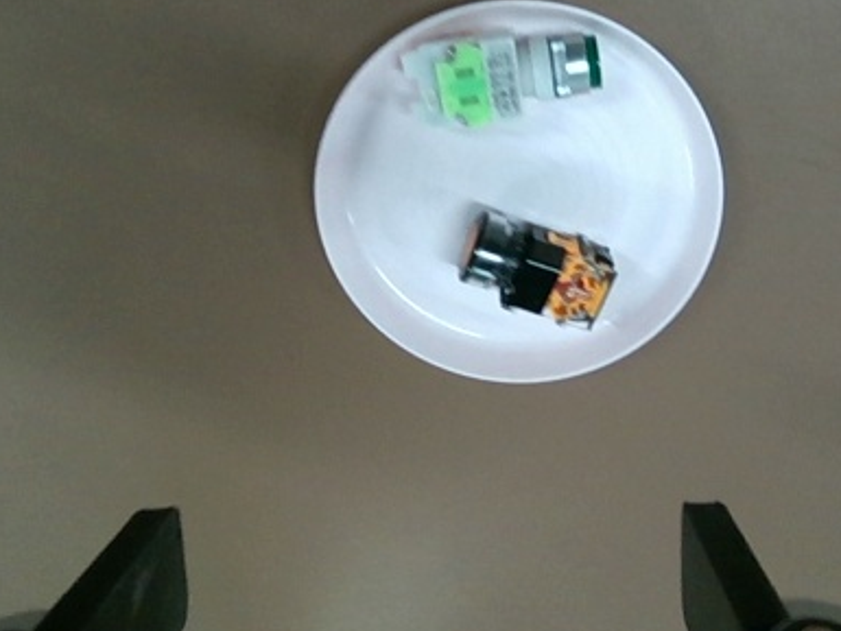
(1) What planar nudge makes the fingers point straight at the round white plate @ (617,164) (meters)?
Solution: right 0.073 meters; up 0.055 meters
(2) What is the depth gap between the gripper fingertips and the round white plate @ (617,164), along the approach direction only (meters)?
Solution: roughly 0.234 meters
